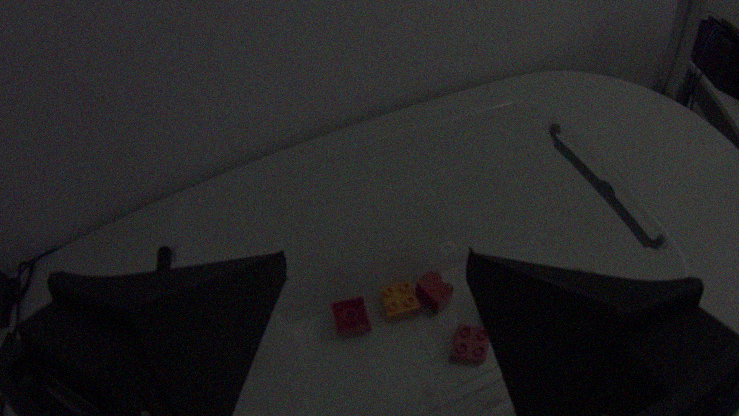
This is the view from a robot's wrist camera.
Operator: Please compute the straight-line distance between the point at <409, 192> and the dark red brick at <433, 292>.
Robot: Straight line: 10.7 centimeters.
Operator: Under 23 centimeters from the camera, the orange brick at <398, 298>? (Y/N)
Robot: N
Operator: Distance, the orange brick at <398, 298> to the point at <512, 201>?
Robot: About 14.2 centimeters apart.
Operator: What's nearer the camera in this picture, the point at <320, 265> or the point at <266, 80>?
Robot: The point at <320, 265>, by the look of it.
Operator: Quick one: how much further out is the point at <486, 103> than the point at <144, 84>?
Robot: The point at <486, 103> sits 18.9 centimeters further back.
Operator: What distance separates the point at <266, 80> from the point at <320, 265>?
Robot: It comes to 29.3 centimeters.
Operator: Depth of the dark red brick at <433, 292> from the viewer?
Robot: Looks like 28.2 centimeters.
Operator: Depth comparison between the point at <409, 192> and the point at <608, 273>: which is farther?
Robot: Looks like the point at <608, 273>.
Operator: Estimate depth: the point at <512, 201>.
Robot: 27.6 centimeters, roughly.
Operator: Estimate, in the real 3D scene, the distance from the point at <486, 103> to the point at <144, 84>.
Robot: About 54.9 centimeters.
